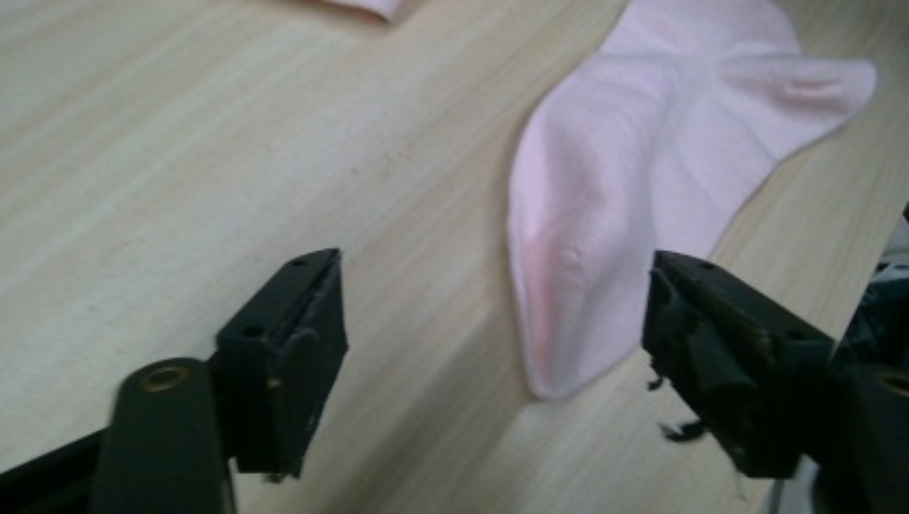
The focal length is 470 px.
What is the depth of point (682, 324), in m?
0.086
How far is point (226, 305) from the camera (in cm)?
12.2
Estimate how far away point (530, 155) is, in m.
0.144
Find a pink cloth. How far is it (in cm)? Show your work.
Pixel: (661, 133)
Edges: (554, 90), (715, 241)
Size in the image = √((715 - 554)² + (241 - 90)²) = 221 px
Physical size ≈ 7.5 cm
Distance = focal length · physical size / size in the image = 470 · 7.5 / 221 = 16.0 cm
